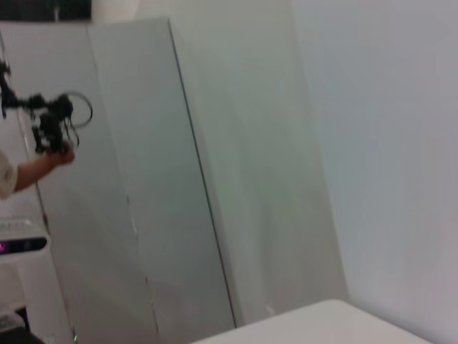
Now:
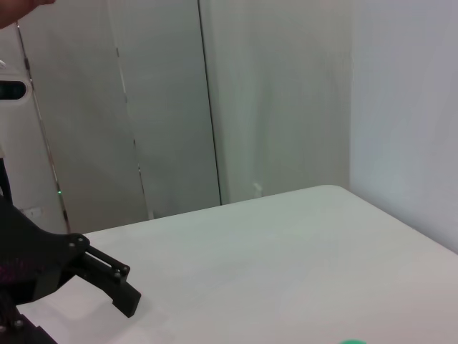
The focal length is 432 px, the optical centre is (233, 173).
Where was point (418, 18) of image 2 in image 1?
[368, 149]
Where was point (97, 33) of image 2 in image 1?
[109, 182]
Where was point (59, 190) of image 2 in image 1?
[74, 336]
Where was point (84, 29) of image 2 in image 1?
[97, 180]
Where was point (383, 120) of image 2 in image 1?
[362, 232]
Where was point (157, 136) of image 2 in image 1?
[168, 269]
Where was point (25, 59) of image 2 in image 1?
[44, 215]
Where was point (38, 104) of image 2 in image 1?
[55, 252]
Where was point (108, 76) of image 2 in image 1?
[119, 219]
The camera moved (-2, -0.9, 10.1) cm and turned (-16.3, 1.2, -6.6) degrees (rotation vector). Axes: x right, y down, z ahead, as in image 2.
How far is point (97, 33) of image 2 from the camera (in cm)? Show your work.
Same point in image 1: (109, 182)
Lens distortion: small
Corrected for the turn = (109, 182) rotated by (16.3, -1.2, 6.6) degrees = (101, 40)
Parallax in y = 40 - 33 = 7 px, too small to triangulate
Depth ~ 152.4 cm
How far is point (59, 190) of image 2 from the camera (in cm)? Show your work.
Same point in image 1: (74, 336)
Lens distortion: small
Corrected for the turn = (74, 336) rotated by (16.3, -1.2, 6.6) degrees = (63, 189)
Parallax in x = 63 - 59 = 4 px, too small to triangulate
Depth ~ 170.6 cm
